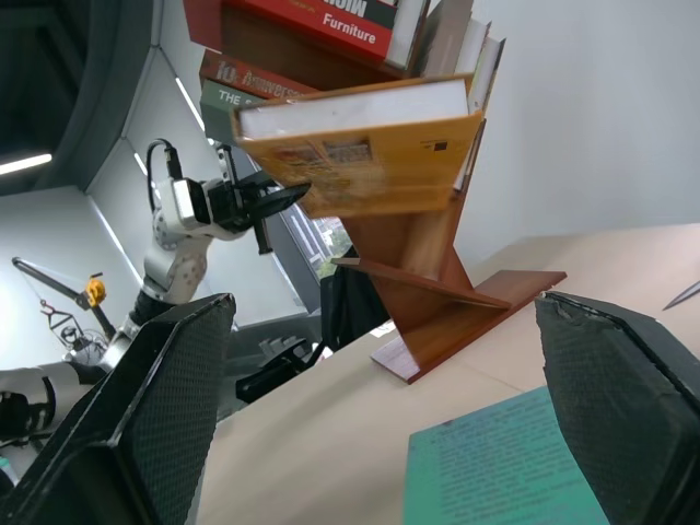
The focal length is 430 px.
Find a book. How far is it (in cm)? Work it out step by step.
Position in the image: (383, 148)
Endpoints: (256, 161), (473, 139)
Apparent size = √((473 - 256)² + (161 - 139)²) = 218 px
Actual size ≈ 17.6 cm
Depth = focal length × actual size / apparent size = 430 × 17.6 / 218 = 34.7 cm
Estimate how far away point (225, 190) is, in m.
0.454
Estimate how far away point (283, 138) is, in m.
0.322
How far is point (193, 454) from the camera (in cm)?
7.6
